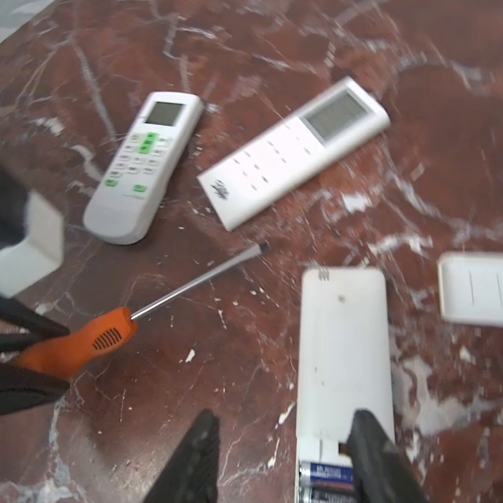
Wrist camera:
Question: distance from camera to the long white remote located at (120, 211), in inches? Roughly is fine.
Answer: 12 inches

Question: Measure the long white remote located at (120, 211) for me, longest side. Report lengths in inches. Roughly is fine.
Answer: 6 inches

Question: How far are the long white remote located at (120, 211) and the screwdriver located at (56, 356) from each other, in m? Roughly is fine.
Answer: 0.12 metres

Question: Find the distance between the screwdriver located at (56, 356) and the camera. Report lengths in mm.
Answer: 216 millimetres

